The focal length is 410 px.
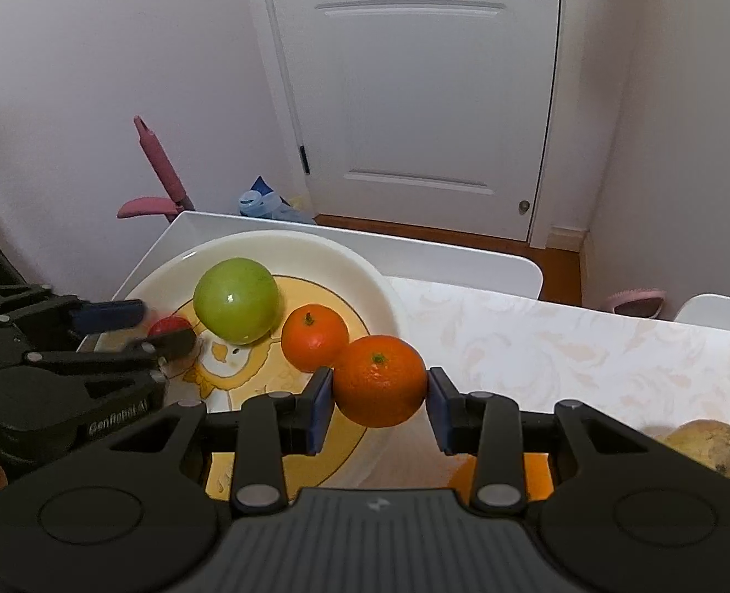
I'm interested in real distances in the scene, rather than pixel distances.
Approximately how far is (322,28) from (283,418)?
1.14m

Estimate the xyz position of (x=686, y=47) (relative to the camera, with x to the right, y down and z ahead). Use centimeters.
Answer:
(54.1, -41.5, 43.1)

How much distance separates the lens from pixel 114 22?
55.4 centimetres

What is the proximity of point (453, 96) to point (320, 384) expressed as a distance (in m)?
1.08

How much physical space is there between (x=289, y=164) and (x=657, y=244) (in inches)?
45.08

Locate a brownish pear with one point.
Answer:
[718,453]

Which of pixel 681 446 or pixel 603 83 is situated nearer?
pixel 681 446

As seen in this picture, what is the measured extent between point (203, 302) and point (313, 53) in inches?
41.25

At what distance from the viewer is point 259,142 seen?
3.810ft

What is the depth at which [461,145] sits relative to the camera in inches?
43.91

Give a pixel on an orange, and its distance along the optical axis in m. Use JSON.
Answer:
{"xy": [380, 381], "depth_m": 0.128}

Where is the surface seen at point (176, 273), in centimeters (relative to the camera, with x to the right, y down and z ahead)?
(-13.5, -1.6, 27.3)

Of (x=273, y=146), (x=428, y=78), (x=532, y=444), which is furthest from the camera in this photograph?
(x=273, y=146)

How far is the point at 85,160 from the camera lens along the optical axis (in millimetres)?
611

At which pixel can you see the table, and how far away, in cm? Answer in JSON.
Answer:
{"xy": [591, 348], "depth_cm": 23.1}

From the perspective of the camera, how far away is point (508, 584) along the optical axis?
39mm

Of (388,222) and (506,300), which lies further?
(388,222)

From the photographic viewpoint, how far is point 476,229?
1350 mm

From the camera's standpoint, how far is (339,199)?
1.43m

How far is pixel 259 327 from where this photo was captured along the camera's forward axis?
0.774ft
